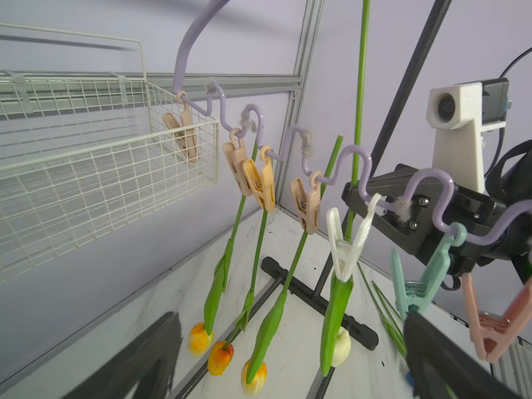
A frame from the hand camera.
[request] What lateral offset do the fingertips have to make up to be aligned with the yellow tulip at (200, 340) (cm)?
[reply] 13 cm to the left to line up with the yellow tulip at (200, 340).
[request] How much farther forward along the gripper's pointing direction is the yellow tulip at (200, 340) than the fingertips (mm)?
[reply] 137 mm forward.
